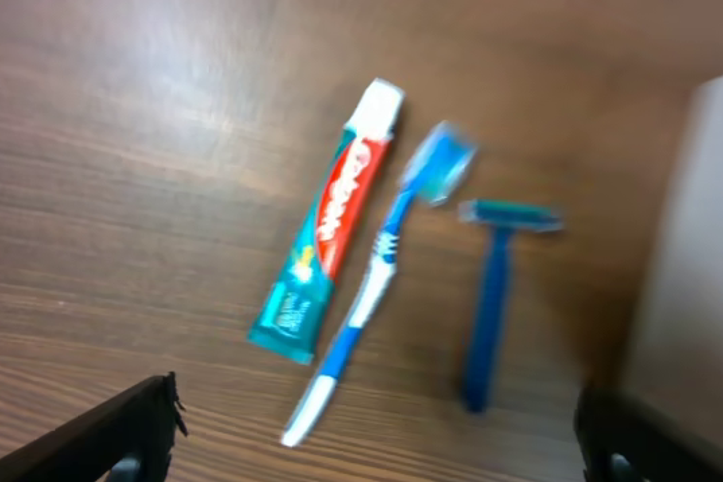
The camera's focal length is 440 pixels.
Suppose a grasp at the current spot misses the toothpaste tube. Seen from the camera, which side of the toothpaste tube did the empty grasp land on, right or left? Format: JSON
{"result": "right"}
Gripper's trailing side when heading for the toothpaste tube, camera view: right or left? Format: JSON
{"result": "right"}
